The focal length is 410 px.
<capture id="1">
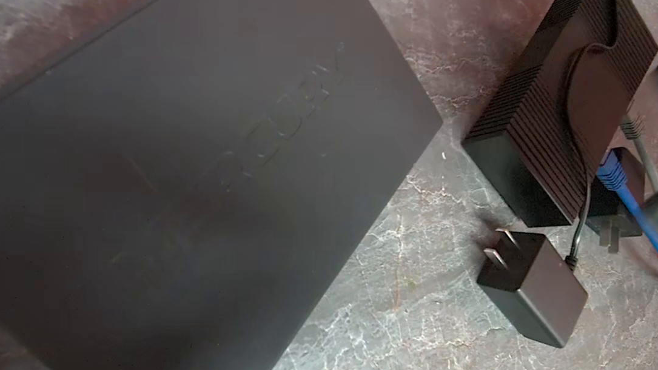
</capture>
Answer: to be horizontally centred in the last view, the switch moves right.
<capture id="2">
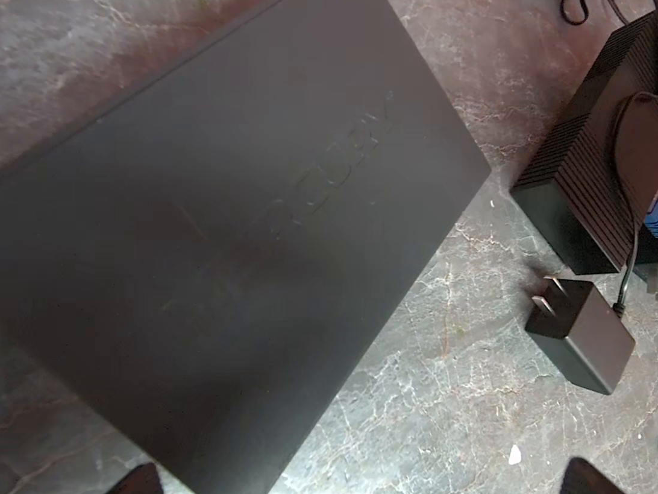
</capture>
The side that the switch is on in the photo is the left.
